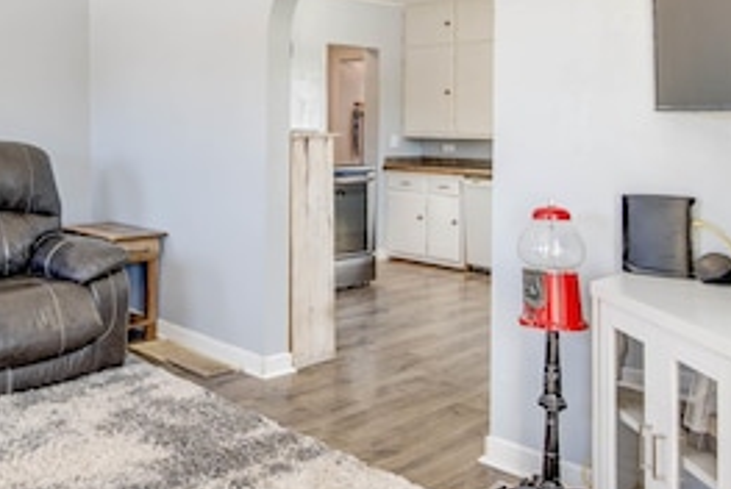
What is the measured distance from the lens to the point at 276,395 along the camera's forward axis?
3.45 metres

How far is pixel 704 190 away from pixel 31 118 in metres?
3.60

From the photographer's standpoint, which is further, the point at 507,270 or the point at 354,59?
the point at 354,59

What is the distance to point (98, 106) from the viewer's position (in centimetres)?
447

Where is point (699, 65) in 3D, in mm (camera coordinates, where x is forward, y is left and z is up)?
(2224, -861, 510)

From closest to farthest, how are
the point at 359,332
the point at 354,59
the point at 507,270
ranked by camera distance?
the point at 507,270
the point at 359,332
the point at 354,59

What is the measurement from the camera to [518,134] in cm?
278

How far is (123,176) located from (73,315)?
1499 millimetres

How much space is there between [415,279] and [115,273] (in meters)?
3.34

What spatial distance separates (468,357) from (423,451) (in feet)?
4.17

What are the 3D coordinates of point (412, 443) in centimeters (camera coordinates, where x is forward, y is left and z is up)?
(307, -13, -74)

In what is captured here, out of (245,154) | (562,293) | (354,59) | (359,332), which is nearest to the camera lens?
(562,293)

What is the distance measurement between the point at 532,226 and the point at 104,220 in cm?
300

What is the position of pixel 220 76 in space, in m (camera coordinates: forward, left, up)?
(3.70, 0.77, 0.90)

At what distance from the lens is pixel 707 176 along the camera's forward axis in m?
2.45

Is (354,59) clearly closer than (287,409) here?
No

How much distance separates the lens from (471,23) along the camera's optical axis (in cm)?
672

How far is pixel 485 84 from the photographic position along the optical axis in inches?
261

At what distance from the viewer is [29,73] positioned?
13.6 ft

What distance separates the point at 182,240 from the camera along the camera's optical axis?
4.06 meters

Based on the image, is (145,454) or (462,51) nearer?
(145,454)

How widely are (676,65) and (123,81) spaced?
3.11 meters

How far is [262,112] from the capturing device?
3546 mm
